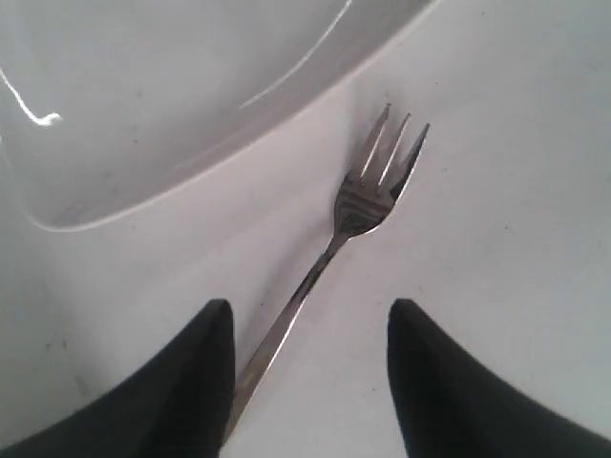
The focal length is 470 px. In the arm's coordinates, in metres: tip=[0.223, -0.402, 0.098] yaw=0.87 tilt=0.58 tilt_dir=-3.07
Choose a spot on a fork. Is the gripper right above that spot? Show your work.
Fork: at (368, 186)
Spot straight below the gripper: (383, 296)
Offset right in the image ≈ -0.005 m
Offset up in the image ≈ 0.043 m
Image right, in the arm's axes = (cos(yaw), sin(yaw)) = (cos(0.87), sin(0.87)) = (0.645, 0.764)
Image up, in the arm's axes = (-sin(yaw), cos(yaw)) = (-0.764, 0.645)
Move = offset right * image right + offset up * image up = -0.005 * (0.645, 0.764) + 0.043 * (-0.764, 0.645) = (-0.036, 0.024) m
Target = tip + move = (0.223, -0.402) + (-0.036, 0.024) = (0.187, -0.378) m
Distance to move = sqrt((-0.036)^2 + 0.024^2) = 0.043 m
Lined up (within 0.02 m)? 0.043 >= 0.02, so no
